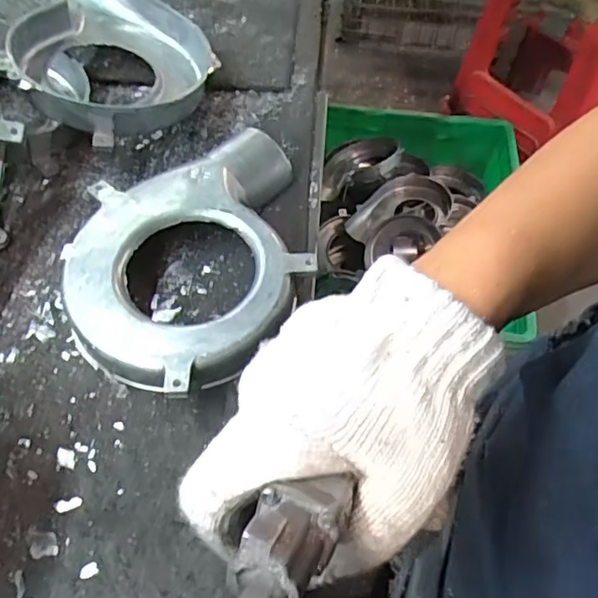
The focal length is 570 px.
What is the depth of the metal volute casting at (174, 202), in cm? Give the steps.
Edges: (74, 340), (315, 254)
Real size: about 16.5 cm
Apparent size = sqrt((315 - 74)^2 + (340 - 254)^2) = 256 px
Depth = focal length * real size / apparent size = 570 * 16.5 / 256 = 36.7 cm
